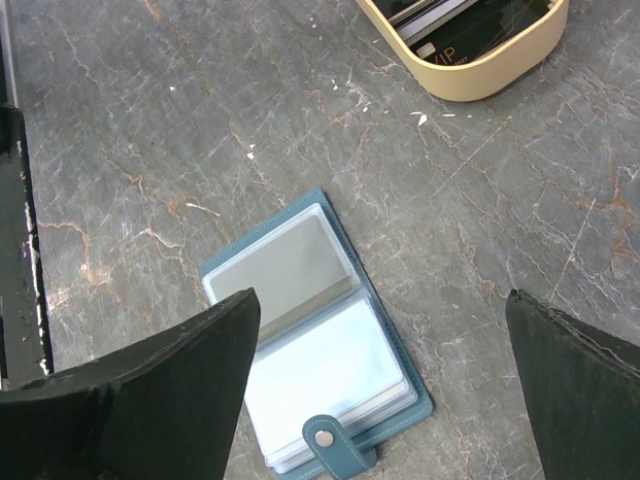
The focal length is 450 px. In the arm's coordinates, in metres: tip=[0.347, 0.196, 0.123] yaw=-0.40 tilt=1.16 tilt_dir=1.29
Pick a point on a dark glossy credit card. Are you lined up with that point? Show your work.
Dark glossy credit card: pixel (460, 52)
Going straight down, the gripper lands at: (437, 326)
Error right in the picture ≈ 0.022 m
Error up in the picture ≈ 0.167 m
Picture right, in the arm's axes = (cos(yaw), sin(yaw)) = (cos(-0.40), sin(-0.40)) = (0.921, -0.389)
Picture up, in the arm's axes = (-sin(yaw), cos(yaw)) = (0.389, 0.921)
Move = error right * picture right + error up * picture up = 0.022 * (0.921, -0.389) + 0.167 * (0.389, 0.921) = (0.085, 0.145) m
Target = tip + move = (0.347, 0.196) + (0.085, 0.145) = (0.432, 0.341) m
Distance to move = sqrt(0.085^2 + 0.145^2) = 0.168 m
Lined up (within 0.02 m)? 0.168 >= 0.02, so no
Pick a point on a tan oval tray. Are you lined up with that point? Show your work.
Tan oval tray: pixel (471, 81)
Going straight down, the gripper lands at: (437, 326)
Error right in the picture ≈ 0.029 m
Error up in the picture ≈ 0.133 m
Picture right, in the arm's axes = (cos(yaw), sin(yaw)) = (cos(-0.40), sin(-0.40)) = (0.921, -0.389)
Picture up, in the arm's axes = (-sin(yaw), cos(yaw)) = (0.389, 0.921)
Move = error right * picture right + error up * picture up = 0.029 * (0.921, -0.389) + 0.133 * (0.389, 0.921) = (0.078, 0.111) m
Target = tip + move = (0.347, 0.196) + (0.078, 0.111) = (0.425, 0.307) m
Distance to move = sqrt(0.078^2 + 0.111^2) = 0.136 m
Lined up (within 0.02 m)? 0.136 >= 0.02, so no
